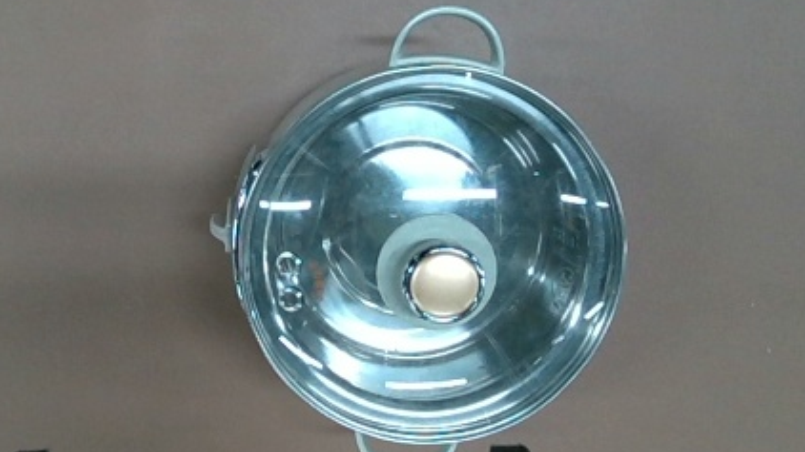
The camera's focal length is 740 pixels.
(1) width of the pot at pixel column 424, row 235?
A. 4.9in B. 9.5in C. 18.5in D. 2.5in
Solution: B
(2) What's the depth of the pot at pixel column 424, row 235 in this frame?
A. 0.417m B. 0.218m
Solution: A
